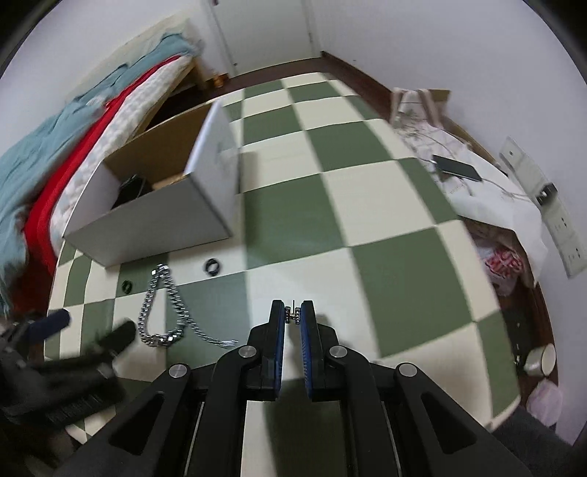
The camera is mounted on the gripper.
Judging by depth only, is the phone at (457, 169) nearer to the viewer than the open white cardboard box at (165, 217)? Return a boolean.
false
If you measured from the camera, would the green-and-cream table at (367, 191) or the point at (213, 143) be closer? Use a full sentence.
Looking at the green-and-cream table at (367, 191) and the point at (213, 143), the camera sits closer to the point at (213, 143).
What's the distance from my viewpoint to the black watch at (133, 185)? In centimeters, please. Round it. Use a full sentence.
The black watch at (133, 185) has a depth from the camera of 22 centimeters.
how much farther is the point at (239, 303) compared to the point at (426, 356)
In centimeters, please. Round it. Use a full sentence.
Relative to the camera, the point at (239, 303) is deeper than the point at (426, 356) by 4 centimeters.
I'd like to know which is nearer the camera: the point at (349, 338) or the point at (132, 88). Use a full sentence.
Depth-wise, of the point at (349, 338) and the point at (132, 88), the nearer is the point at (349, 338).
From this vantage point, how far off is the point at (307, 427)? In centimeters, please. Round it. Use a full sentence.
The range from the camera to the point at (307, 427) is 11 centimeters.
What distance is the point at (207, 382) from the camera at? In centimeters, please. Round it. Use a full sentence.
The camera sees the point at (207, 382) at a depth of 6 centimeters.
